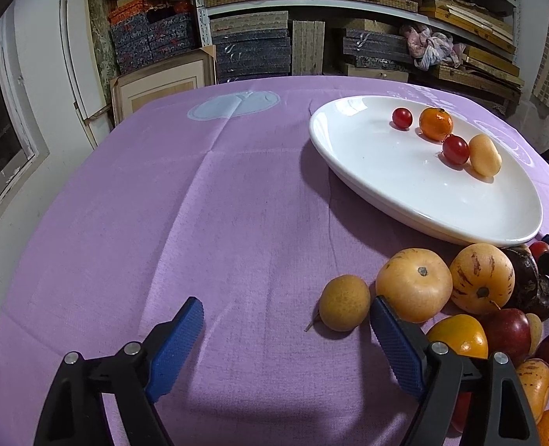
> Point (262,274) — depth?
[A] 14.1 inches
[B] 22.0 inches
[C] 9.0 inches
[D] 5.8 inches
[D]
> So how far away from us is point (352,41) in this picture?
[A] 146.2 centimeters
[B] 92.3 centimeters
[B]
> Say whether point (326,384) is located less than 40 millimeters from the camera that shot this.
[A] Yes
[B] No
[B]
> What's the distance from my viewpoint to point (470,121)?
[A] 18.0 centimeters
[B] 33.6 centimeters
[B]
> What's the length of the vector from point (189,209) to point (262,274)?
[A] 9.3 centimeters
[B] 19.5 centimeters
[A]
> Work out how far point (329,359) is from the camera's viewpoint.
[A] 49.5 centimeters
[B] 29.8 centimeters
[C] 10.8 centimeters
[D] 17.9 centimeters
[C]
